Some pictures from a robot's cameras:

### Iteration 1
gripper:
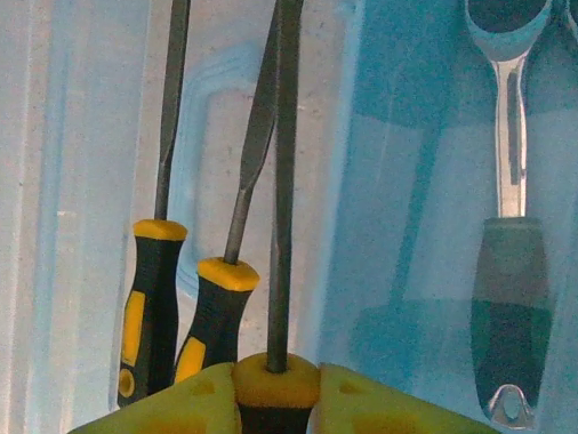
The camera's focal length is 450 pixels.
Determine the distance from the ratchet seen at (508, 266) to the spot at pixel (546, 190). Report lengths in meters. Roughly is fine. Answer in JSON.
{"value_m": 0.03}

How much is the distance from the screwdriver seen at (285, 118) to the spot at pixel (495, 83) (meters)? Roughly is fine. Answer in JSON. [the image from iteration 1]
{"value_m": 0.09}

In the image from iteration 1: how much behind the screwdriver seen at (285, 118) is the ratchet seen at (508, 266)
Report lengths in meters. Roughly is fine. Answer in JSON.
{"value_m": 0.06}


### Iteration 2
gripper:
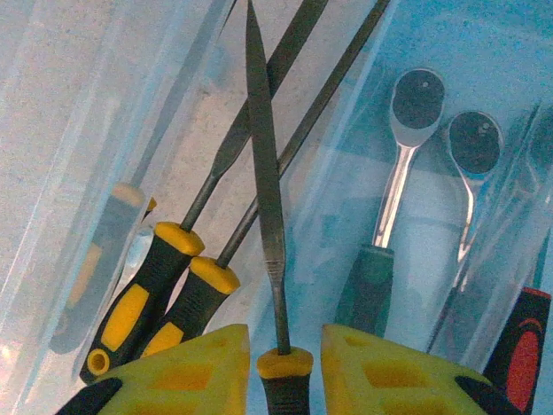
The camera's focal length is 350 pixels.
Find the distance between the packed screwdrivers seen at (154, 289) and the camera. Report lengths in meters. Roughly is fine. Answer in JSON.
{"value_m": 0.11}

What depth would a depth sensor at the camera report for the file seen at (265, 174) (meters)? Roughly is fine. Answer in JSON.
{"value_m": 0.09}


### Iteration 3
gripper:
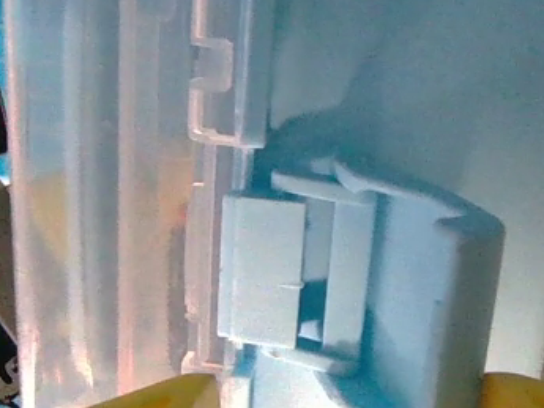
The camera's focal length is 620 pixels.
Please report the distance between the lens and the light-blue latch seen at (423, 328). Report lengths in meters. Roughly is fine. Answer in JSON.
{"value_m": 0.09}

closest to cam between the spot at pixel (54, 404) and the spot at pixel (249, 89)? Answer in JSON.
{"value": "spot at pixel (249, 89)"}

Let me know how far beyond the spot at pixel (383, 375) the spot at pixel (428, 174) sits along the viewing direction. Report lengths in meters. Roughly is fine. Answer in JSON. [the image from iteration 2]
{"value_m": 0.10}

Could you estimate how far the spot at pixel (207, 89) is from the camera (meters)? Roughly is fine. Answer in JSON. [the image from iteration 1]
{"value_m": 0.24}

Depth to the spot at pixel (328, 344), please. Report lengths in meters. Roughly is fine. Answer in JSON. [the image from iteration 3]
{"value_m": 0.10}

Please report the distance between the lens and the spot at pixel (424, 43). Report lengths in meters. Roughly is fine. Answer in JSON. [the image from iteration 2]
{"value_m": 0.17}

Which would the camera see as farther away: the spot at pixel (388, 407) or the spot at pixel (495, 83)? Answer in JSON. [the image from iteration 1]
{"value": "spot at pixel (495, 83)"}

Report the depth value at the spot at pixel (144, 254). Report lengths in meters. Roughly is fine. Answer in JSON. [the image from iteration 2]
{"value_m": 0.12}

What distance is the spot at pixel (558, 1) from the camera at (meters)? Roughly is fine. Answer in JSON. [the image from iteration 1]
{"value_m": 0.14}

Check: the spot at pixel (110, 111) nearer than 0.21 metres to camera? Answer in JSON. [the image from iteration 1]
{"value": false}

